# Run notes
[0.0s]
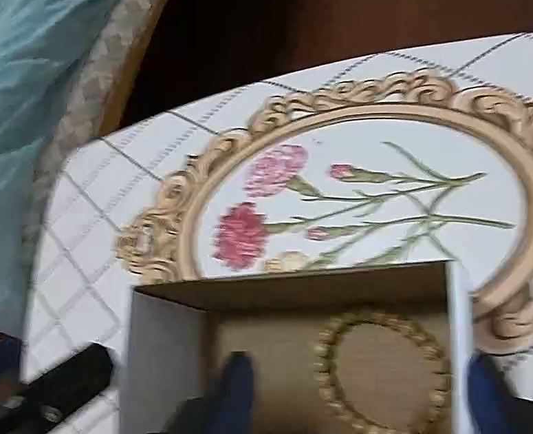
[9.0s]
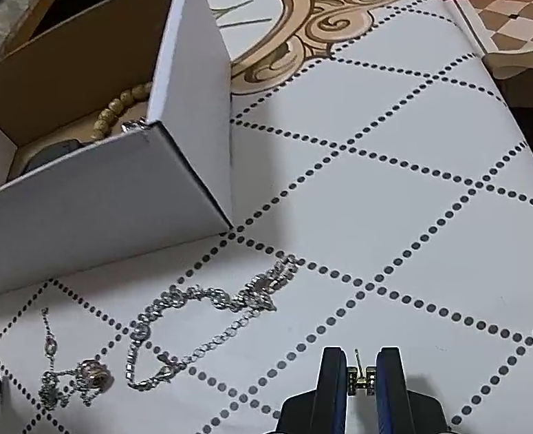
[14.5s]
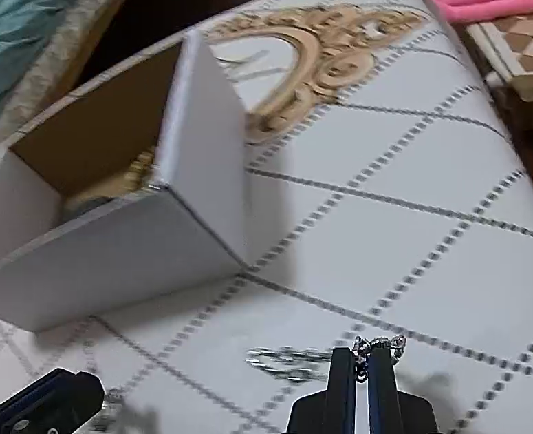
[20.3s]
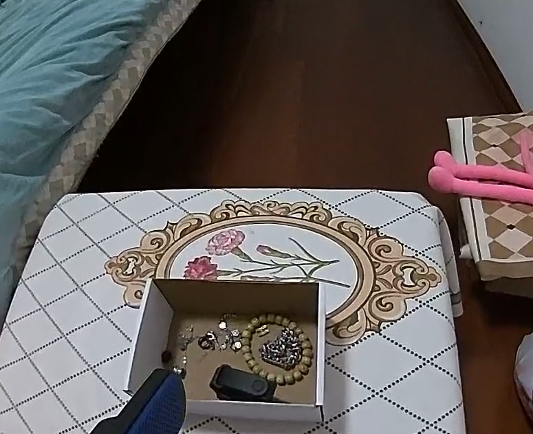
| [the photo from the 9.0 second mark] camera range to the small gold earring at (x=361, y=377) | 13.0 centimeters |
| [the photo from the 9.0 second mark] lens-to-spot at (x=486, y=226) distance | 15.1 centimeters |
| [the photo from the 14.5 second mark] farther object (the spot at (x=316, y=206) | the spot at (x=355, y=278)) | the spot at (x=316, y=206) |
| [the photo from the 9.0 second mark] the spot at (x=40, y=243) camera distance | 17.4 centimeters |
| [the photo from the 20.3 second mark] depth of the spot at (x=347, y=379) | 39.8 centimeters |
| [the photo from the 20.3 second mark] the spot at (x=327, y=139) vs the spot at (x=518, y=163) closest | the spot at (x=518, y=163) |
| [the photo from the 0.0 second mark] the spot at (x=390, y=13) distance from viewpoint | 91.3 centimeters |
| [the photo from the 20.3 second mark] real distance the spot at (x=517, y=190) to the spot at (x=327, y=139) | 65.4 centimeters |
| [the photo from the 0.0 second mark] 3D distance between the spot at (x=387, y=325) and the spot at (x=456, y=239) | 6.3 centimeters |
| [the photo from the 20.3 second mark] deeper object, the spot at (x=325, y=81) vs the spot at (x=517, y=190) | the spot at (x=325, y=81) |
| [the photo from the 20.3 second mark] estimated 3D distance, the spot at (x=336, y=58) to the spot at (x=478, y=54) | 61.4 centimeters |
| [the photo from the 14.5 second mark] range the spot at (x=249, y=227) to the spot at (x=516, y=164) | 13.7 centimeters |
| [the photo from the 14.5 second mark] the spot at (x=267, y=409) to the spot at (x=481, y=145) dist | 15.8 centimeters |
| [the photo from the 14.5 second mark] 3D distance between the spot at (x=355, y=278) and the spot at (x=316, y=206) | 4.6 centimeters |
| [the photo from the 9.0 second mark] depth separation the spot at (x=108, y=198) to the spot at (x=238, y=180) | 4.3 centimeters |
